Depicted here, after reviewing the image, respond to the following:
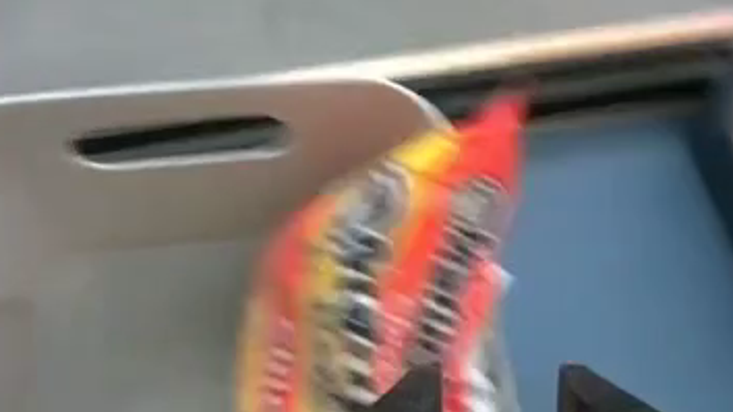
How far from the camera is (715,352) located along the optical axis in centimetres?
23.3

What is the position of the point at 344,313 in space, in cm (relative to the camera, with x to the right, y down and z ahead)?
(-0.4, 2.2, 13.9)

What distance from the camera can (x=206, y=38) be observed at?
3.793 ft

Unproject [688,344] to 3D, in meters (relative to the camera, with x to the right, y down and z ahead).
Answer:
(0.120, 0.051, 0.235)

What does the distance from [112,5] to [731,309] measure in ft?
3.75

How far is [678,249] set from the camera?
251 mm

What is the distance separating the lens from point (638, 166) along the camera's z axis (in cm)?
26.6

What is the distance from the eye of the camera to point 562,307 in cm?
23.8

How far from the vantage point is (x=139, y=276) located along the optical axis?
0.24 m

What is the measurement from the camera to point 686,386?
8.95 inches

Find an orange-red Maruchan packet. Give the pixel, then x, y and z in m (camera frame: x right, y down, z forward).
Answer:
(394,290), at (0.006, 0.018, 0.138)

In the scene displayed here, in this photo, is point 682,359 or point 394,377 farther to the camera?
point 682,359

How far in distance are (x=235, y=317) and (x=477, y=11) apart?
1070 mm

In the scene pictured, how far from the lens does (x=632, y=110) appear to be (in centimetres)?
27.7

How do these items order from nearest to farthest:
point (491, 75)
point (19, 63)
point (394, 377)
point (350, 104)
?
point (394, 377)
point (350, 104)
point (491, 75)
point (19, 63)

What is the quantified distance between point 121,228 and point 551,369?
0.501 ft

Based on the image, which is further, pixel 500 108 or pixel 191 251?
pixel 191 251

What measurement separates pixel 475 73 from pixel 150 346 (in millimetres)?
155
